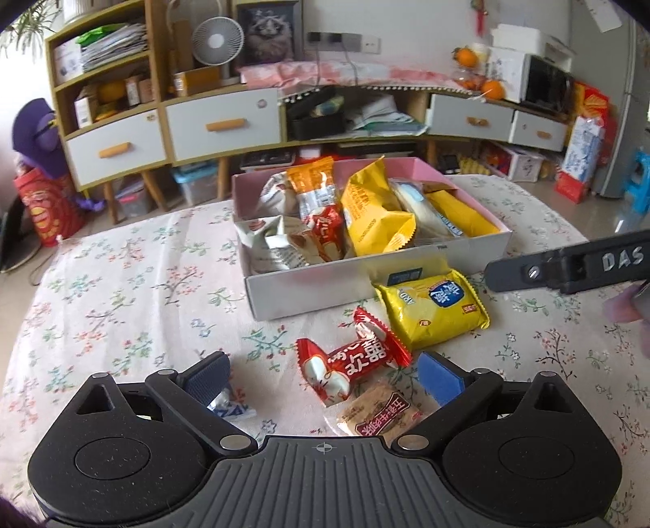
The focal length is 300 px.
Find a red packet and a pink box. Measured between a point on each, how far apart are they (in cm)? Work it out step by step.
Red packet: pixel (332, 375), depth: about 17.5 cm
Pink box: pixel (321, 286), depth: about 22.0 cm
Gap in the image plane: about 5.2 cm
Depth gap = 22.0 - 17.5 = 4.5 cm
Straight-line distance = sqrt(gap in the image plane^2 + depth gap^2) = sqrt(5.2^2 + 4.5^2) = 6.9 cm
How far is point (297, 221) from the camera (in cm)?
24.6
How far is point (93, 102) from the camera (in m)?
0.650
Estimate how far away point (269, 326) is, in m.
0.229
